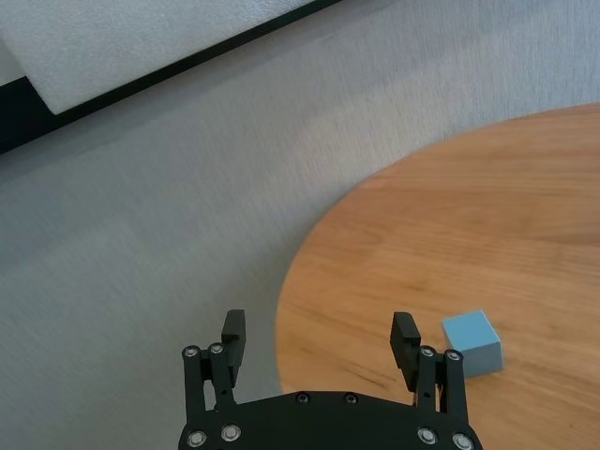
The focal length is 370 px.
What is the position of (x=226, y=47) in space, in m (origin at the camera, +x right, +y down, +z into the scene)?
(-0.079, -0.208, 0.418)

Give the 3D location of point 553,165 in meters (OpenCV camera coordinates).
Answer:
(0.297, -0.073, 0.419)

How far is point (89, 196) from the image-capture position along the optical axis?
1.462 feet

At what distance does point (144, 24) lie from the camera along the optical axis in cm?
37.8

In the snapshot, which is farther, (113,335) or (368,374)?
(113,335)

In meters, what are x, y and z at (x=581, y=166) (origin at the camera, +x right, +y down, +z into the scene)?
(0.313, -0.068, 0.399)

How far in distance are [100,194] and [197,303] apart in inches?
8.06

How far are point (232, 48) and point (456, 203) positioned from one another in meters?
0.317

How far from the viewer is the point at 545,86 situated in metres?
0.616

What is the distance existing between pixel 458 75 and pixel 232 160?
14.46 inches

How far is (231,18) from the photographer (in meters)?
0.403

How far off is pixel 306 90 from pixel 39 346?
19.50 inches

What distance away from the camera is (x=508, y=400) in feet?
0.772

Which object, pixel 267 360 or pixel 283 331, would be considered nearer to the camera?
pixel 283 331

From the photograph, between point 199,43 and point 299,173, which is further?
point 299,173

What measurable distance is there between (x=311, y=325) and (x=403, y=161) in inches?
12.80

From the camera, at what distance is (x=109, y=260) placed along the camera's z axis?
481 mm

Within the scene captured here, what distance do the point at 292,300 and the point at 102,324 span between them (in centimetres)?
29.7

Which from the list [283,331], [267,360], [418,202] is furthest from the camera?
[267,360]

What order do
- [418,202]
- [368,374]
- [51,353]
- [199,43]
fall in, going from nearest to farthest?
1. [368,374]
2. [199,43]
3. [418,202]
4. [51,353]

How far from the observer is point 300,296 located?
0.396 meters

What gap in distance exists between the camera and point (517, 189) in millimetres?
408

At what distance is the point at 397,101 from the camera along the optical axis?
1.759 feet
